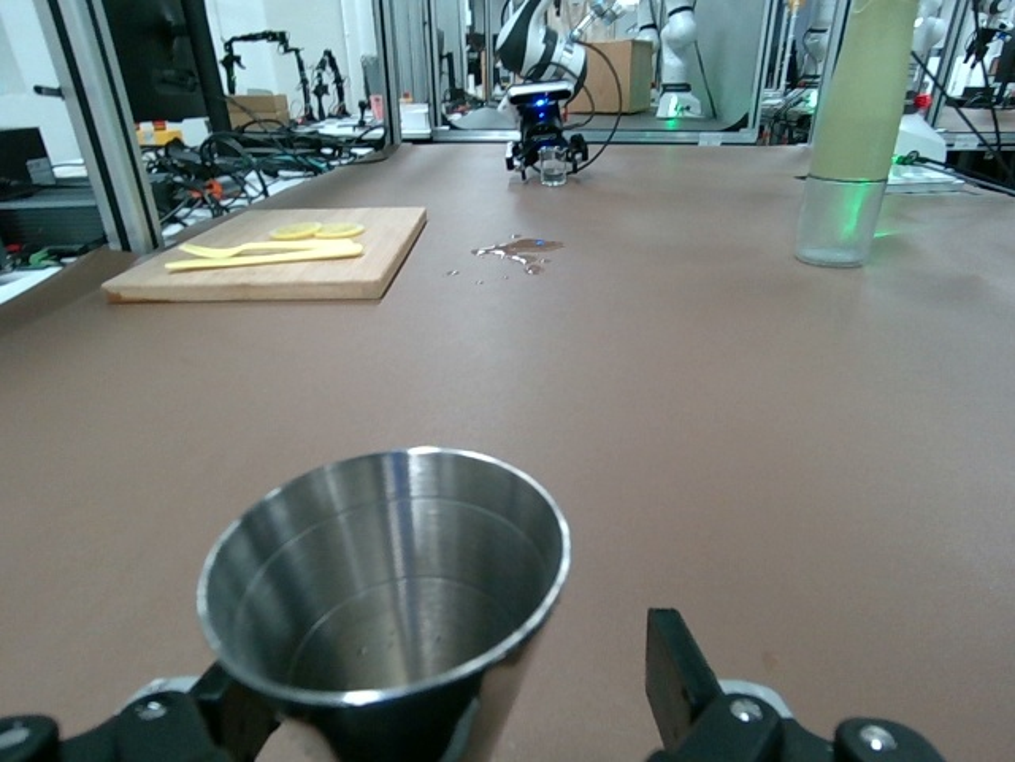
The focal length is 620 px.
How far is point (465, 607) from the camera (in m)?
0.122
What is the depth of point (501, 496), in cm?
10.7
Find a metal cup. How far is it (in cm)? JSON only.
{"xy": [384, 596], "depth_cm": 12.6}
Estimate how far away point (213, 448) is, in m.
0.320
